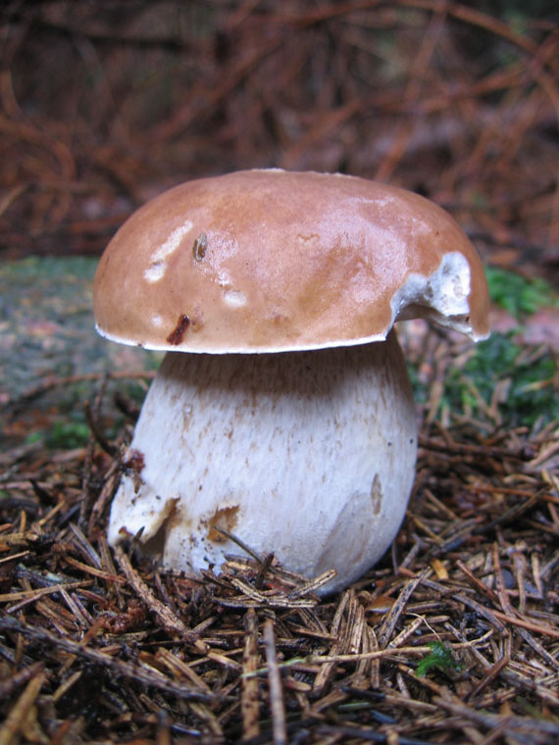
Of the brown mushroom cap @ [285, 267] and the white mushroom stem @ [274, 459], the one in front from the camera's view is the brown mushroom cap.
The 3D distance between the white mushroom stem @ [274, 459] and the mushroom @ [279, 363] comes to 27 millimeters.
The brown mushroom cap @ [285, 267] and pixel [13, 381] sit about 162 millimeters from each other.
